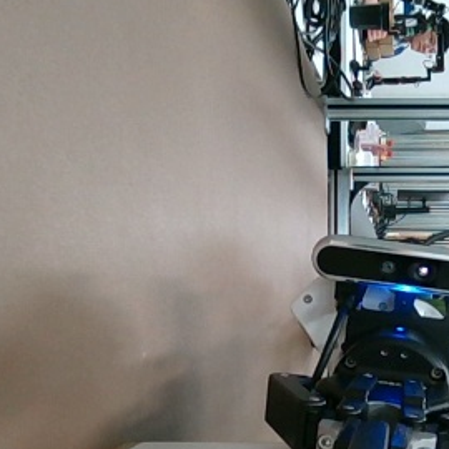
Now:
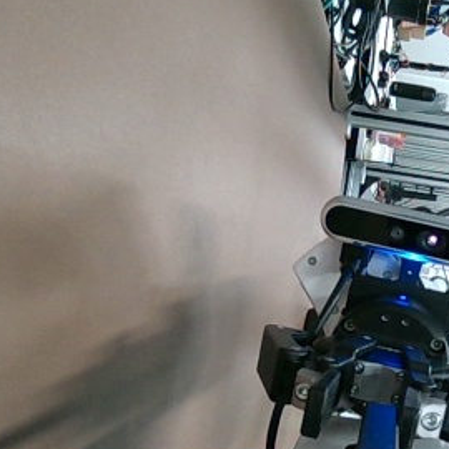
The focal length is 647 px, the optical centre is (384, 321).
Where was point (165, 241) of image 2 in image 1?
[140, 144]
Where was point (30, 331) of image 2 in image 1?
[0, 164]
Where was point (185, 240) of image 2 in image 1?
[162, 153]
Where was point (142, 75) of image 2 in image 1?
out of view
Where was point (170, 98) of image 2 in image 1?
out of view
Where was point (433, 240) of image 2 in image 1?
moved
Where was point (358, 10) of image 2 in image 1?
out of view
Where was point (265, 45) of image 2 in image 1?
out of view
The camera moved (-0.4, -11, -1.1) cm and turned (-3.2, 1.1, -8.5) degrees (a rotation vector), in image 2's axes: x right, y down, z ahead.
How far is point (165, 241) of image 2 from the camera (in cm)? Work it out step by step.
Match in image 1: (140, 144)
Lens distortion: small
Without the rotation = (140, 144) rotated by (3.2, -1.1, 8.5) degrees = (153, 67)
Parallax in y = 67 - 241 = -174 px
Pixels from centre = 67 - 321 = -254 px
Depth = (focal length · move down - pixels from centre · move ahead) / parallax = (647 · (-11) - (-254) · (-1.1)) / (-174) = (-7117 - 279.4) / (-174) = -7396.4 / (-174) = 42.5 cm
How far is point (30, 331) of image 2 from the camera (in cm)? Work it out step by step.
Match in image 1: (0, 164)
Lens distortion: too large to triangulate
Depth by eye ≈ 27.6 cm
